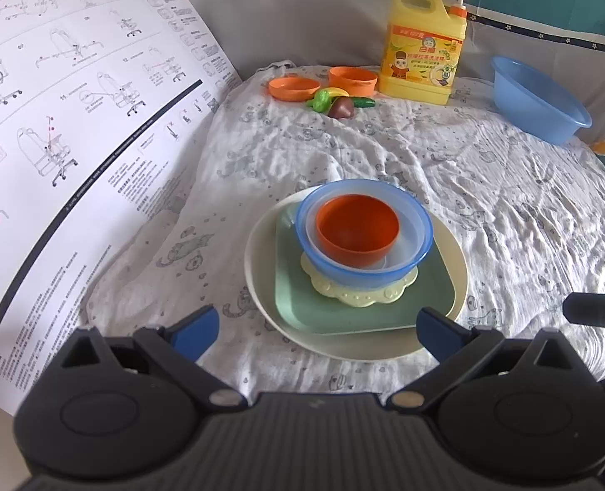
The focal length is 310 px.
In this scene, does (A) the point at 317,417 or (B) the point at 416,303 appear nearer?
(A) the point at 317,417

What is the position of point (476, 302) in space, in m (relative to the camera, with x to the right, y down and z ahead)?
(0.153, 0.052, 0.238)

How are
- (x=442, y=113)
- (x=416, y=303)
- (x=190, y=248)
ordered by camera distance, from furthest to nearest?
(x=442, y=113) → (x=190, y=248) → (x=416, y=303)

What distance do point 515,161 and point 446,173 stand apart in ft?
0.581

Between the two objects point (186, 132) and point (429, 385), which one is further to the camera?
point (186, 132)

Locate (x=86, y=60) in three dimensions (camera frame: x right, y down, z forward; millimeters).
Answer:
(-302, -248, 289)

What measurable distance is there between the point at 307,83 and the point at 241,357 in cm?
49.3

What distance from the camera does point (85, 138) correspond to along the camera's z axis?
28.1 cm

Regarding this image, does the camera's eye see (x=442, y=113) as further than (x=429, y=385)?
Yes

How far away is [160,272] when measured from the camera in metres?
0.266

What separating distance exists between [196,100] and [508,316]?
0.542 metres

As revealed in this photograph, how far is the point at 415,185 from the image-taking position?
1.120 feet

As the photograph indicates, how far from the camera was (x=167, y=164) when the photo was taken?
0.378m

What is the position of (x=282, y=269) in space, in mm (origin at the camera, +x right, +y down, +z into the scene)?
(-16, 19, 249)

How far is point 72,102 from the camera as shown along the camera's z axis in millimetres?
268

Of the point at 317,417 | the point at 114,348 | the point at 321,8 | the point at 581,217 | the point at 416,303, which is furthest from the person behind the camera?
the point at 321,8

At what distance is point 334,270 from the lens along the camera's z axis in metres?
0.207

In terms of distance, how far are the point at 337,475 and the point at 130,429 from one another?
0.041 meters

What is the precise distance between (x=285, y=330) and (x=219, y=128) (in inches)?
13.40

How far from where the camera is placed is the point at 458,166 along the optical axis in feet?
1.262

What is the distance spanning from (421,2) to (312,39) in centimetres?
27.7

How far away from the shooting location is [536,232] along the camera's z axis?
11.74 inches

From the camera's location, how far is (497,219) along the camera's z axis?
314mm
